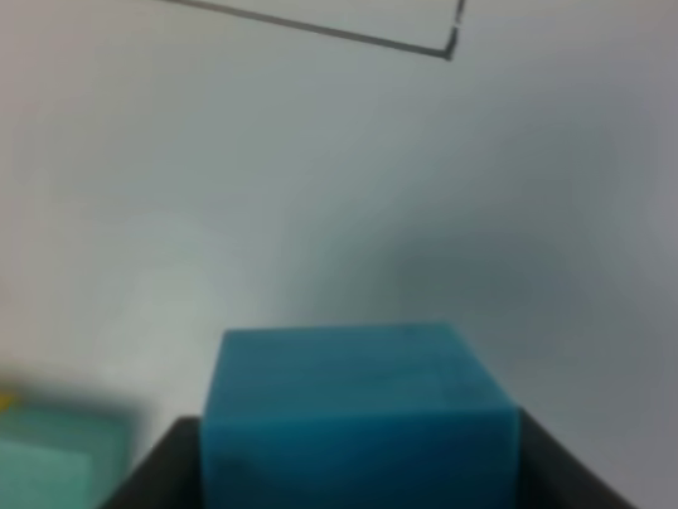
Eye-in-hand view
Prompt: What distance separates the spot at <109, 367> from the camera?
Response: 26.2 centimeters.

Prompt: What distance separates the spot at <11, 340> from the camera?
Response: 26.3 centimeters.

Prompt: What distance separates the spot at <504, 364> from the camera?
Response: 26.1 centimeters.

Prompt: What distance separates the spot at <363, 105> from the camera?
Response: 26.2 centimeters.

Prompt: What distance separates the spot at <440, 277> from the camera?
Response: 26.1 centimeters.

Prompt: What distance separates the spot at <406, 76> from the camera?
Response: 26.2 centimeters.

